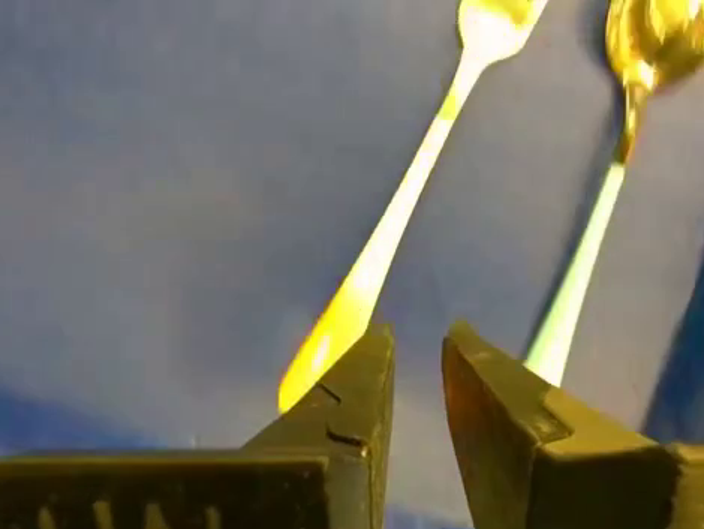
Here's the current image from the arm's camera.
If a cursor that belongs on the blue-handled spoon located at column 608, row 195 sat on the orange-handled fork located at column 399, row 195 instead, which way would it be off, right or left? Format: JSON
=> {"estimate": "left"}
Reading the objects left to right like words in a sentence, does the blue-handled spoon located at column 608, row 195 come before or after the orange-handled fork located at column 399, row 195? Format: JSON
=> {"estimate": "after"}
